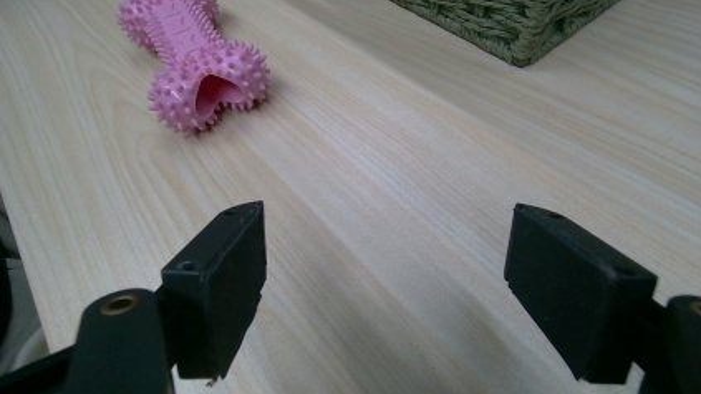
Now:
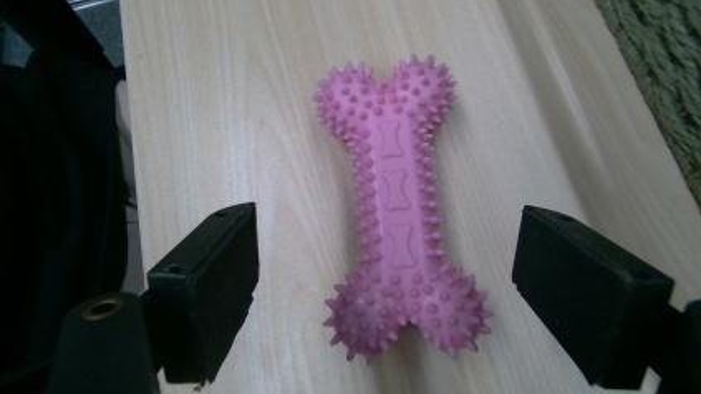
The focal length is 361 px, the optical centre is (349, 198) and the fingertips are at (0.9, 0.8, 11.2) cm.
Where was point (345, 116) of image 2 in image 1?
[138, 14]
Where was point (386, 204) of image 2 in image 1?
[173, 32]
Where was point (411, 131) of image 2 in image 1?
[183, 4]
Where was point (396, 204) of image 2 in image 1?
[179, 29]
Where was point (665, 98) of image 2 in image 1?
out of view
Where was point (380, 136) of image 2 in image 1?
[162, 11]
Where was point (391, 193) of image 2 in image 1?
[175, 27]
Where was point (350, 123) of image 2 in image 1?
[142, 15]
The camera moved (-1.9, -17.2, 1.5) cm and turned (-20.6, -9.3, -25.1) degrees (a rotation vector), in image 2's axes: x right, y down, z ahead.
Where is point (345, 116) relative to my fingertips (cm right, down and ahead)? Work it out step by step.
In image 1: (138, 14)
Lens distortion: small
With the camera's turn undone = (138, 14) rotated by (20.6, 9.3, 25.1) degrees = (304, -262)
Disparity in y = -262 - 116 = -378 px
Pixels from centre = -262 - 198 = -460 px
Depth = (focal length × move down - pixels from centre × move ahead) / disparity = (361 × (-17.2) - (-460) × 1.5) / (-378) = (-6209.2 - (-690)) / (-378) = -5519.2 / (-378) = 14.6 cm
Right of the camera = (x - centre x) × depth / focal length = (345 - 349) × 14.6 / 361 = -0.2 cm
Down from the camera = (y - centre y) × depth / focal length = (116 - 198) × 14.6 / 361 = -3.3 cm
Offset = (right, down, depth) - fingertips = (-0.2, -3.3, 14.6) - (0.9, 0.8, 11.2) = (-1.1, -4.1, 3.4) cm
Between the fingers? no
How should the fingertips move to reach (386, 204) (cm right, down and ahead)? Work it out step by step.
In image 1: (173, 32)
Lens distortion: small
With the camera's turn undone = (173, 32) rotated by (20.6, 9.3, 25.1) degrees = (336, -217)
Disparity in y = -217 - 204 = -421 px
Pixels from centre = -217 - 198 = -415 px
Depth = (focal length × move down - pixels from centre × move ahead) / disparity = (361 × (-17.2) - (-415) × 1.5) / (-421) = (-6209.2 - (-622.5)) / (-421) = -5586.7 / (-421) = 13.3 cm
Right of the camera = (x - centre x) × depth / focal length = (386 - 349) × 13.3 / 361 = 1.4 cm
Down from the camera = (y - centre y) × depth / focal length = (204 - 198) × 13.3 / 361 = 0.2 cm
Offset = (right, down, depth) - fingertips = (1.4, 0.2, 13.3) - (0.9, 0.8, 11.2) = (0.5, -0.6, 2.1) cm
Between the fingers? no
